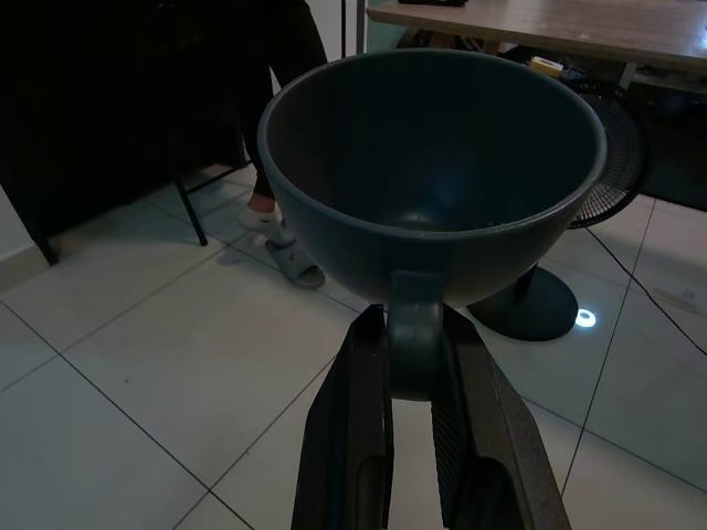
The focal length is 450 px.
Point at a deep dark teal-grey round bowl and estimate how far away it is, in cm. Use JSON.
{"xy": [431, 165], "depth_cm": 16.3}
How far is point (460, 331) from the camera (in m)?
0.088
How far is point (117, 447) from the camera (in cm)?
87.5
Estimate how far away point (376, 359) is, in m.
0.081
